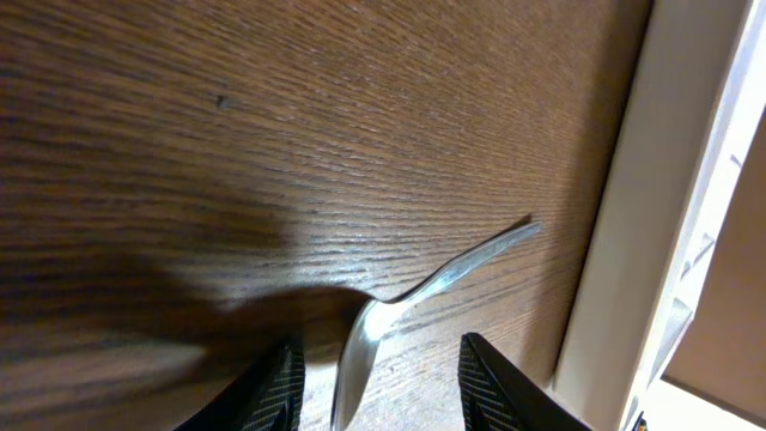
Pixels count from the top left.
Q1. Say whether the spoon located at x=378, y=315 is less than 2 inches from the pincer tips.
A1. yes

